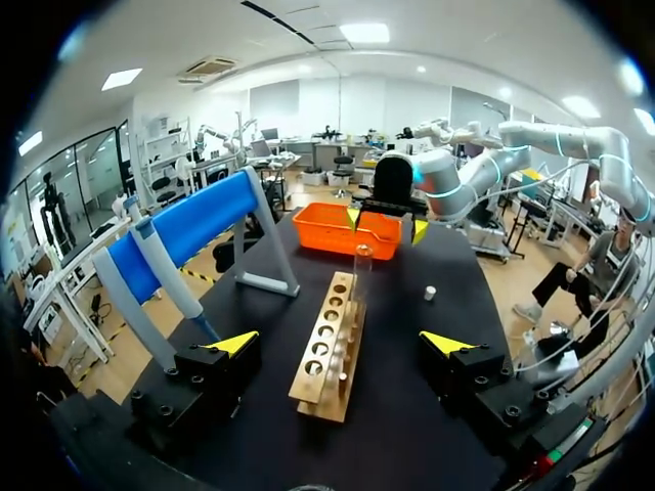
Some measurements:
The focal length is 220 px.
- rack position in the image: x=330, y=348
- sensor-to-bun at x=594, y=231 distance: No bun in this image
